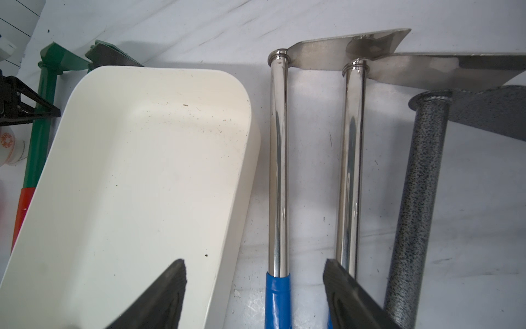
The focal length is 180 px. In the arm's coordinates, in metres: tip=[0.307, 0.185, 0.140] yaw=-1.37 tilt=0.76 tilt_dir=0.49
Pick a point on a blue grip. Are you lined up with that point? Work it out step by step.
Blue grip: pixel (278, 302)
Spot straight below the gripper: (283, 243)
Error right in the image ≈ -0.006 m
Error up in the image ≈ -0.052 m
Image right, in the arm's axes = (cos(yaw), sin(yaw)) = (cos(-1.37), sin(-1.37)) = (0.199, -0.980)
Image up, in the arm's axes = (-sin(yaw), cos(yaw)) = (0.980, 0.199)
Move = error right × image right + error up × image up = -0.006 × (0.199, -0.980) + (-0.052) × (0.980, 0.199) = (-0.052, -0.004) m
Target = tip + move = (0.307, 0.185) + (-0.052, -0.004) = (0.255, 0.181) m
Distance to move = √((-0.052)² + (-0.004)²) = 0.052 m
Lined up (within 0.02 m)? 0.052 ≥ 0.02, so no
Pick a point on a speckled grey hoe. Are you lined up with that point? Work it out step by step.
Speckled grey hoe: pixel (418, 199)
Spot straight below the gripper: (283, 243)
Error right in the image ≈ 0.119 m
Error up in the image ≈ 0.040 m
Image right, in the arm's axes = (cos(yaw), sin(yaw)) = (cos(-1.37), sin(-1.37)) = (0.199, -0.980)
Image up, in the arm's axes = (-sin(yaw), cos(yaw)) = (0.980, 0.199)
Move = error right × image right + error up × image up = 0.119 × (0.199, -0.980) + 0.040 × (0.980, 0.199) = (0.063, -0.109) m
Target = tip + move = (0.307, 0.185) + (0.063, -0.109) = (0.370, 0.076) m
Distance to move = √(0.063² + (-0.109)²) = 0.126 m
Lined up (within 0.02 m)? 0.126 ≥ 0.02, so no
